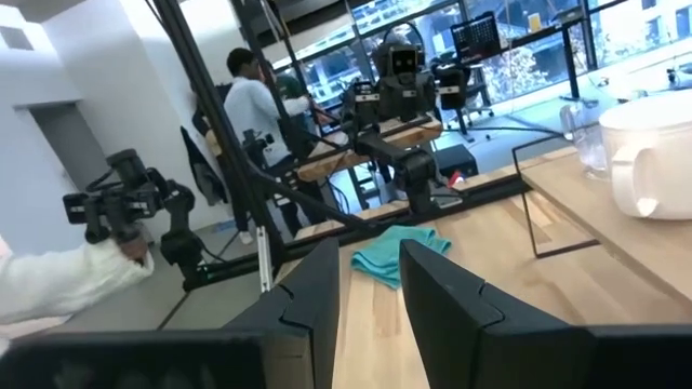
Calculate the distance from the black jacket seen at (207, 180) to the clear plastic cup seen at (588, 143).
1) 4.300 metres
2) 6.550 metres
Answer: 1
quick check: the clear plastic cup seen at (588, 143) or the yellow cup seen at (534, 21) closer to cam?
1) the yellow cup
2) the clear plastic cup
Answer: 2
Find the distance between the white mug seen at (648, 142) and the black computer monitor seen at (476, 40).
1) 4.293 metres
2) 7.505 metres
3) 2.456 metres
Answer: 1
